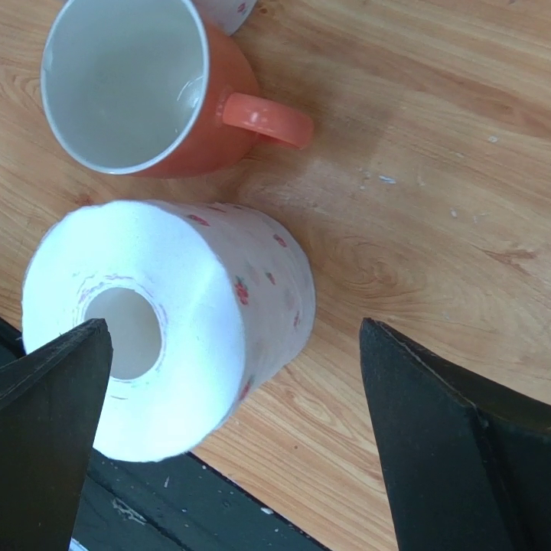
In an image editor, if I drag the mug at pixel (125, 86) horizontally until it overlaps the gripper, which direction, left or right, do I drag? right
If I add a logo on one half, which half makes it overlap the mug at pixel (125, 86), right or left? left
